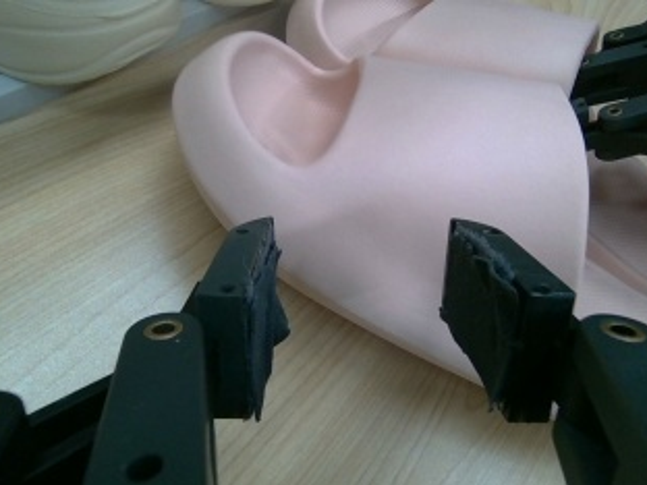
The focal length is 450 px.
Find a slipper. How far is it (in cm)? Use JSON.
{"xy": [502, 36], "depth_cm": 19.3}
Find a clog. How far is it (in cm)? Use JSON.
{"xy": [52, 42], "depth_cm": 15.6}
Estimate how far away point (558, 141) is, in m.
0.149
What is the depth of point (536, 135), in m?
0.151
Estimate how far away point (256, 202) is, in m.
0.152
